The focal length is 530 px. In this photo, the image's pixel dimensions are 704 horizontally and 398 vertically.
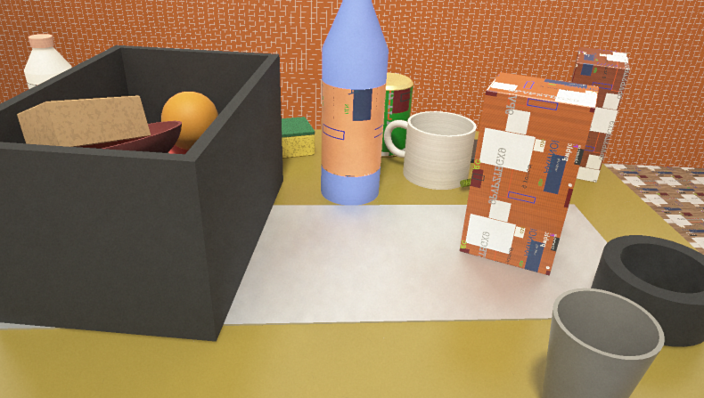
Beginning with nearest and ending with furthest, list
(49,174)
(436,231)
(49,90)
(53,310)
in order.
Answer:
1. (49,174)
2. (53,310)
3. (49,90)
4. (436,231)

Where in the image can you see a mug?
[435, 151]

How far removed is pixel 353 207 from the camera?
65.9 centimetres

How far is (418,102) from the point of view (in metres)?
2.90

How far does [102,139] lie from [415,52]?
248.2 cm

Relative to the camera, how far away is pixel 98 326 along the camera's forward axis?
1.496 ft

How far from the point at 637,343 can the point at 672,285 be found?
192 millimetres

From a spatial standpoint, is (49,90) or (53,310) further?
(49,90)

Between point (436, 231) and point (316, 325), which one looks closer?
point (316, 325)

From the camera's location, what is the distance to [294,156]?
2.568 ft

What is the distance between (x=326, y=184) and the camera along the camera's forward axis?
67.0 centimetres

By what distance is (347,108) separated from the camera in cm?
60.6

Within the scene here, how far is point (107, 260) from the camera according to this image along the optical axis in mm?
419

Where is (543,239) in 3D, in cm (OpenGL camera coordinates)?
(19.2, -4.0, -53.7)

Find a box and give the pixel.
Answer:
(85, 122)

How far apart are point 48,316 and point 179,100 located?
25.2cm

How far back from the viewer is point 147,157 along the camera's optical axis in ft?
1.23

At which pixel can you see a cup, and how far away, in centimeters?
(589, 368), 34.7 centimeters

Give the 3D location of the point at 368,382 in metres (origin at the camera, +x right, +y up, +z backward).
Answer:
(0.013, -0.146, -0.424)

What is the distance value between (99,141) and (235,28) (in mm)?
2472
